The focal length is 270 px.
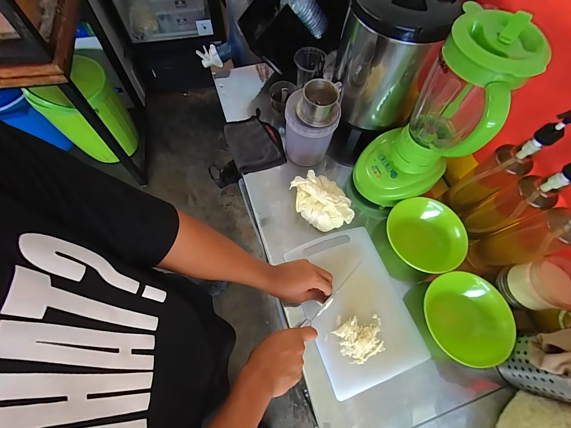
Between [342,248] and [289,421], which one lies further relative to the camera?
[289,421]

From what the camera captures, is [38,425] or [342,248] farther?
[342,248]

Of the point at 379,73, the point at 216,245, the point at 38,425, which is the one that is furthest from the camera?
the point at 379,73

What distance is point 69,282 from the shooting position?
9.20 inches

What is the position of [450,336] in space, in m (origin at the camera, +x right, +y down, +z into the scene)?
(0.329, 0.244, 0.539)

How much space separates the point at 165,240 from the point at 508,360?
0.64 m

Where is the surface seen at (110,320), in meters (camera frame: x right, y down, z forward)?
(-0.178, 0.108, 0.275)

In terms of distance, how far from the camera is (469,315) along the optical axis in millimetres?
535

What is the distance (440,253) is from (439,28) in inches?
16.79

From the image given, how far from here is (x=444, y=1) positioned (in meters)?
0.46

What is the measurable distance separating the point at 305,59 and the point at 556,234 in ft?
2.18

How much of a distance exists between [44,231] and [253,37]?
2.217ft

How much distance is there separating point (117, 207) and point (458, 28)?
525 millimetres

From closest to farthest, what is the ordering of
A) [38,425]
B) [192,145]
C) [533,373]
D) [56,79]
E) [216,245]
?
1. [38,425]
2. [216,245]
3. [533,373]
4. [56,79]
5. [192,145]

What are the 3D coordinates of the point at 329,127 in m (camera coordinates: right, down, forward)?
(0.095, -0.187, 0.586)

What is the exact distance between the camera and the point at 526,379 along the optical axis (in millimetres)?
482

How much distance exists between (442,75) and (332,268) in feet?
1.31

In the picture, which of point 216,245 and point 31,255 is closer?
point 31,255

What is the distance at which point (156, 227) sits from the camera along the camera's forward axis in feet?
1.12

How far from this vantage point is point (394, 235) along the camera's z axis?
64.3cm

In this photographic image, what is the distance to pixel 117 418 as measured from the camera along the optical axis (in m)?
0.26

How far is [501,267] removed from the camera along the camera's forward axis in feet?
1.87

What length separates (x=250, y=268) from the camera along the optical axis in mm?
470
